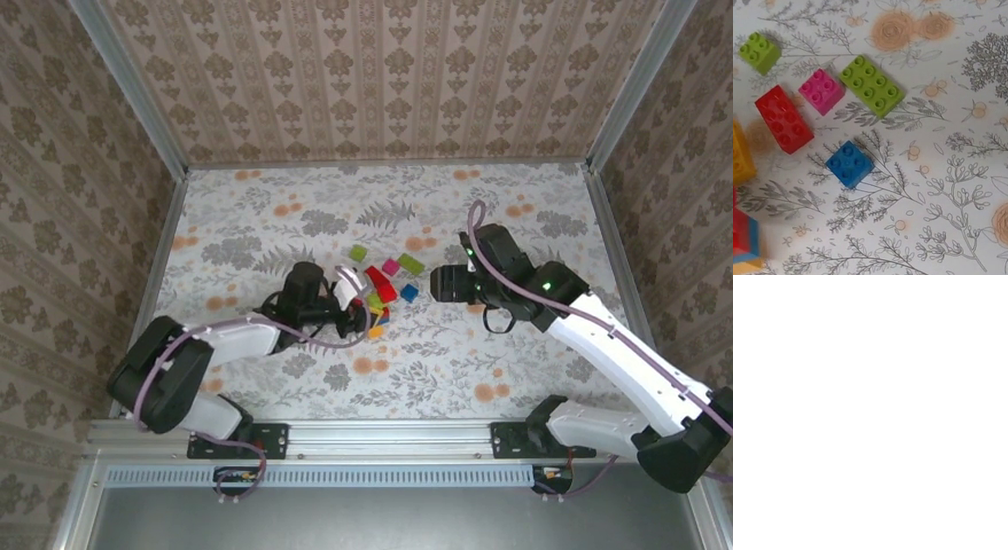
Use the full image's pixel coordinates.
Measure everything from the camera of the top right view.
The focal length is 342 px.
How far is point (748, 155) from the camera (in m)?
0.354
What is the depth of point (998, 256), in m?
0.282
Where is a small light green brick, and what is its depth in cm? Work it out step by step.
Location: (759, 51)
Endpoints: (746, 41), (774, 64)
Span in the image = √((774 - 746)² + (64 - 41)²) = 36 px
Physical span ≈ 3.8 cm
Distance from the camera = focal length × physical span / span in the image = 342 × 3.8 / 36 = 36.1 cm
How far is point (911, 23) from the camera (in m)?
0.339
